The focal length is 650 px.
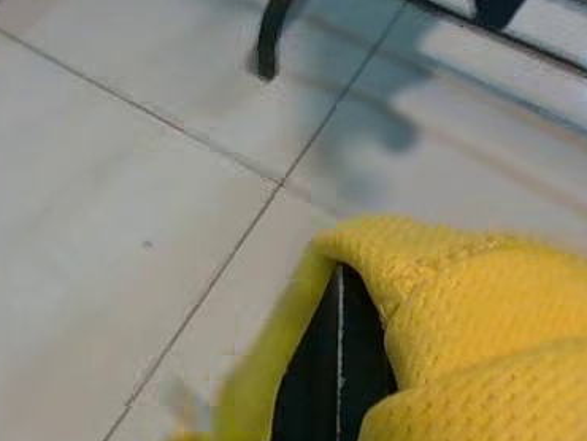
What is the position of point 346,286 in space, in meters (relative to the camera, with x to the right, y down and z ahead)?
(0.007, 0.009, 0.088)

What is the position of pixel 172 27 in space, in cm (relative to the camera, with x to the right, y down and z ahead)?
(-17.6, -28.1, 93.5)

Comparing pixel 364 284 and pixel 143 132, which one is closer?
pixel 364 284

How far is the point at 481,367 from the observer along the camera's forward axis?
6.5cm

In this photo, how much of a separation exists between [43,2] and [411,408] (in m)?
1.02

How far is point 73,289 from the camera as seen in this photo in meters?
0.78

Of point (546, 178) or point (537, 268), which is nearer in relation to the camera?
point (537, 268)

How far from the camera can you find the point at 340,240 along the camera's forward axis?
0.10 meters

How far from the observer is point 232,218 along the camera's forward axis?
0.81m

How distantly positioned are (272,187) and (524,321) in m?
0.75

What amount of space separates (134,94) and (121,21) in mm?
133

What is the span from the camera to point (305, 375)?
0.09 metres

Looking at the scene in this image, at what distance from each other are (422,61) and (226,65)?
0.915ft

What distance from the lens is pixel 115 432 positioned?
2.319 ft

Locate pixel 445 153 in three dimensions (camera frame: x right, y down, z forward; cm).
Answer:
(19.8, -8.8, 82.8)

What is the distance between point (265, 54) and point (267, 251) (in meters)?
0.27

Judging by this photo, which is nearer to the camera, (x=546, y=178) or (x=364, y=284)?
(x=364, y=284)

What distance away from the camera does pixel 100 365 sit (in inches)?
29.10

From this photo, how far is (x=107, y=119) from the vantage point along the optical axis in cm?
86.9

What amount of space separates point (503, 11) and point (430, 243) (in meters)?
0.58

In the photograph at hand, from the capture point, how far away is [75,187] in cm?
82.8
